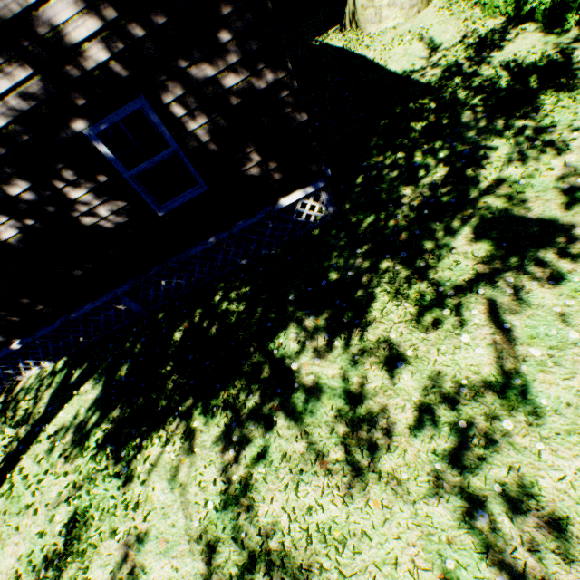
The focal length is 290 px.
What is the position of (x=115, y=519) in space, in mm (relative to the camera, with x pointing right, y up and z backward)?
(-2604, -3429, -4328)

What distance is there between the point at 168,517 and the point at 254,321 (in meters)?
3.16

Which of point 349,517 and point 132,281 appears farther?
point 132,281

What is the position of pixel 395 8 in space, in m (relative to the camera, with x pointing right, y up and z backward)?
(3.93, 10.48, -10.80)

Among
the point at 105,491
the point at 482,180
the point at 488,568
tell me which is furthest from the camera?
the point at 482,180

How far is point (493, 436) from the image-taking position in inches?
127

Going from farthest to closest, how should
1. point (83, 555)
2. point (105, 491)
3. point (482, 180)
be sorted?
point (482, 180)
point (105, 491)
point (83, 555)

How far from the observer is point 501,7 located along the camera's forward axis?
345 inches

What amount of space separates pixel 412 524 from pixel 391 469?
50 cm

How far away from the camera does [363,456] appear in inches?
138

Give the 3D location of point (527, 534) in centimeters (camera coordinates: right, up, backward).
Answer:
(224, -229, -272)

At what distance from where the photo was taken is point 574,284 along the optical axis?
12.6ft

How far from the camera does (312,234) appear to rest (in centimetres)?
636

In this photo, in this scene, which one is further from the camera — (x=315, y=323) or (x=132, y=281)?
(x=132, y=281)

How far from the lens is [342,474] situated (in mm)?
3570

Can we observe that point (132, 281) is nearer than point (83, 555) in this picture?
No

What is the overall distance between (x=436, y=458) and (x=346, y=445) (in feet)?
3.39

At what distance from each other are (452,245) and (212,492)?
530cm

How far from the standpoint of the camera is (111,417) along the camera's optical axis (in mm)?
5547

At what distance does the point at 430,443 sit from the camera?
11.2 feet

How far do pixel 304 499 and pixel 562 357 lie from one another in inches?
138

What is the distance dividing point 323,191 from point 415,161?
95.6 inches

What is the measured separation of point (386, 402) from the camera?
3.85 meters
